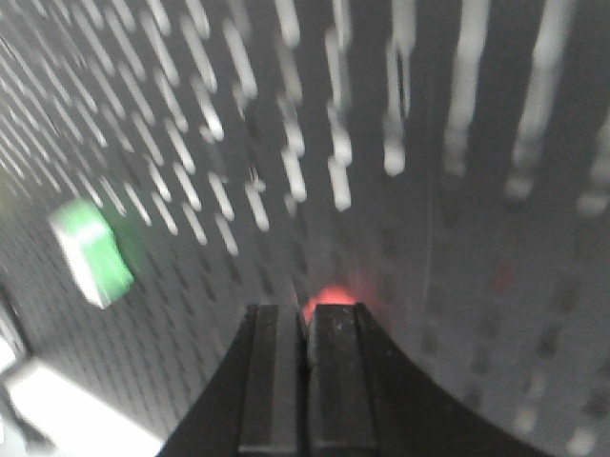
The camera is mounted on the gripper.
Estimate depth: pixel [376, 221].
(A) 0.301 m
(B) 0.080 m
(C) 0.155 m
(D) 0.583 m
(C) 0.155 m

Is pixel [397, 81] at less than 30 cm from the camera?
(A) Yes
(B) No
(A) Yes

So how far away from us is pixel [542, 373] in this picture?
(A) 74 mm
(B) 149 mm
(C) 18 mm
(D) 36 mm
(B) 149 mm

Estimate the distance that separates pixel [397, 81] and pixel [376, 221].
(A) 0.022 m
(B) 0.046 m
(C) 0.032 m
(B) 0.046 m

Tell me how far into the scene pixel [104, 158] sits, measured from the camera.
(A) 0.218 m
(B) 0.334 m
(A) 0.218 m

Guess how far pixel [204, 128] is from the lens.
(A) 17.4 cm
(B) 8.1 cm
(A) 17.4 cm

